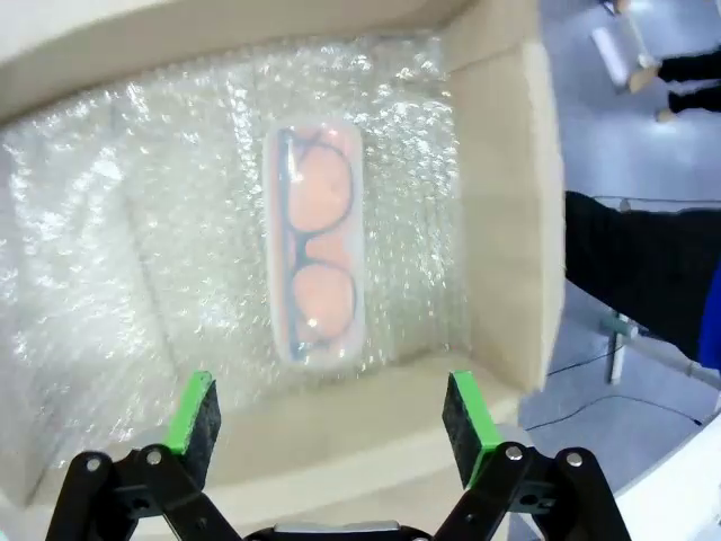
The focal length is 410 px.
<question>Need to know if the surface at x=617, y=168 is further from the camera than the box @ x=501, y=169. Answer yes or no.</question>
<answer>Yes</answer>
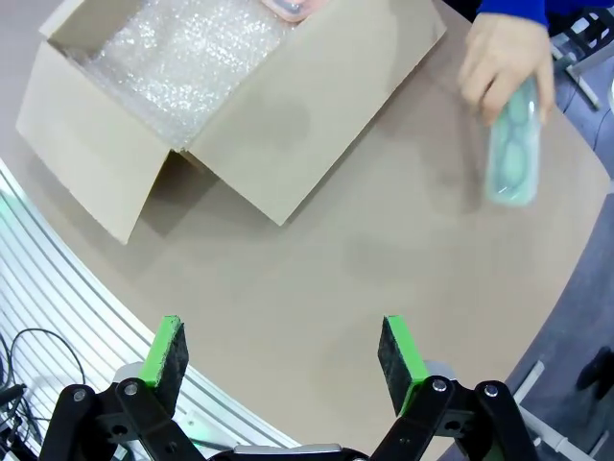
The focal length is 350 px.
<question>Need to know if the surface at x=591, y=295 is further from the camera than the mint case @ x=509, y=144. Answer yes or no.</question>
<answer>Yes</answer>
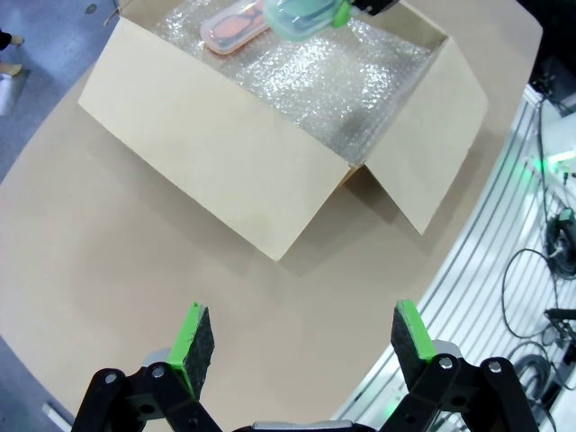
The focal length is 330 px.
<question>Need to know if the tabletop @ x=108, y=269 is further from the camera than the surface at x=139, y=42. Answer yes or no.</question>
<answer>Yes</answer>
